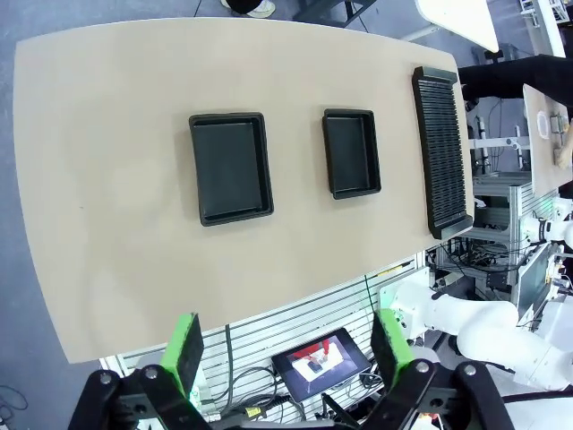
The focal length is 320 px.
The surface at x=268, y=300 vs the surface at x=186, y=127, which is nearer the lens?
In the comparison between the surface at x=268, y=300 and the surface at x=186, y=127, the closer to the camera is the surface at x=186, y=127.
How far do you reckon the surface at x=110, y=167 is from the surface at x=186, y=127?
The distance separating the surface at x=110, y=167 and the surface at x=186, y=127 is roughly 150mm.
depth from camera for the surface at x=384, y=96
The surface at x=384, y=96 appears at a camera distance of 743mm.
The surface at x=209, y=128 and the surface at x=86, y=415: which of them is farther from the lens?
Seen from the camera, of the surface at x=209, y=128 and the surface at x=86, y=415 the further one is the surface at x=209, y=128.
